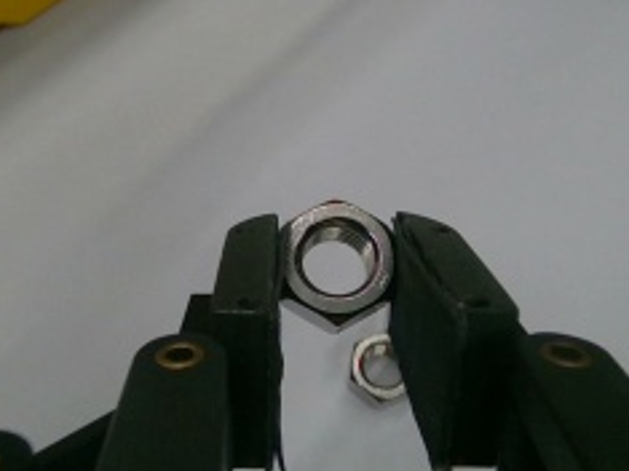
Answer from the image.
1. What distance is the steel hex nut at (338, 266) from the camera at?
0.212 meters.
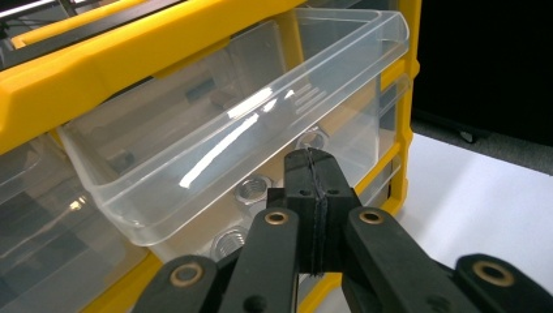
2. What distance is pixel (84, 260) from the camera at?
0.122 meters.
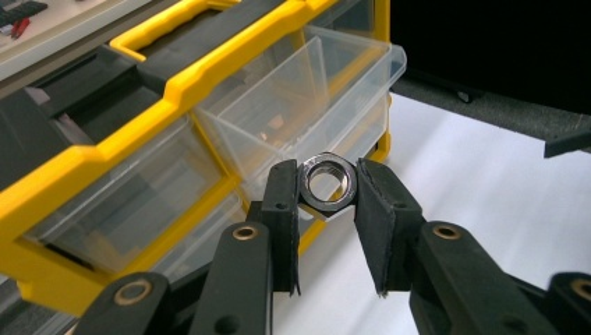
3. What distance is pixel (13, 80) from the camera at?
0.934 meters.
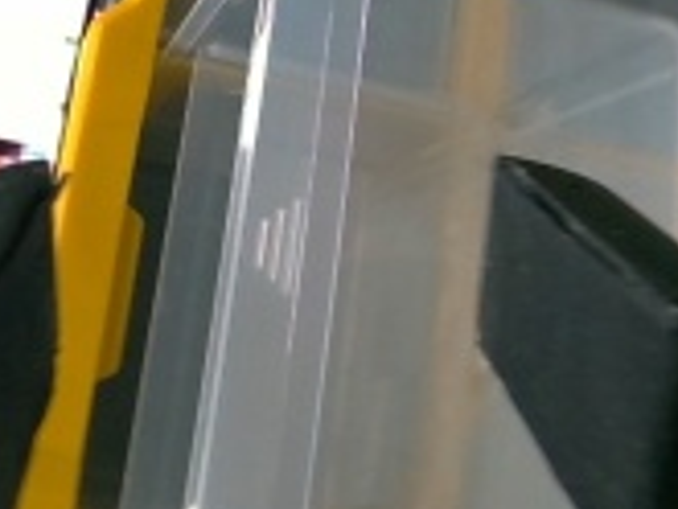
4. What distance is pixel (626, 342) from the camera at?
0.082 meters.
